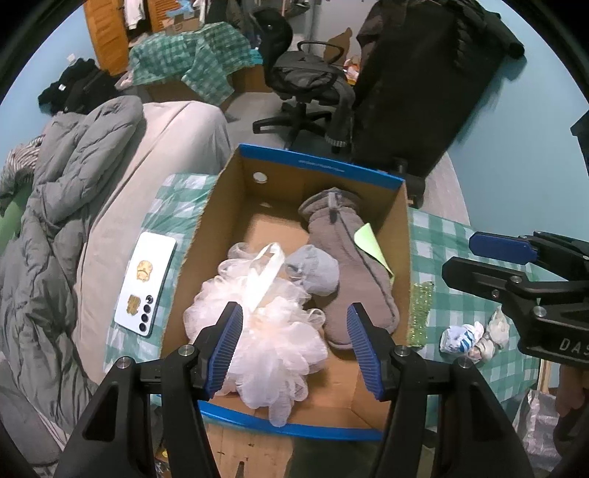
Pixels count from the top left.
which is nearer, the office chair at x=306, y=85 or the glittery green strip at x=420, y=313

glittery green strip

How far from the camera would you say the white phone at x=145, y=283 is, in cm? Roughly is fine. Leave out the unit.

27

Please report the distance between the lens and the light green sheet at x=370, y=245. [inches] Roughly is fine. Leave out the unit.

10

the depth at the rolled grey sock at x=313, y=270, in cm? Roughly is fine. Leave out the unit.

23

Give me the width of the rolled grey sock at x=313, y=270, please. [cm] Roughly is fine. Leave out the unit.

6

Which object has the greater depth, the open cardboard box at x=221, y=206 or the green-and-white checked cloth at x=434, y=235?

green-and-white checked cloth

